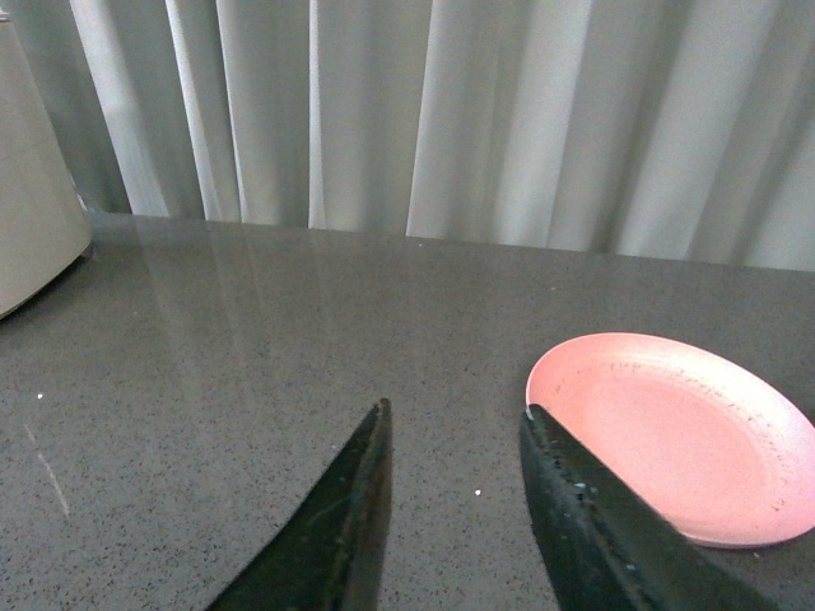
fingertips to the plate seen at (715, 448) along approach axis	219 mm
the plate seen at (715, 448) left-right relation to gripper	right
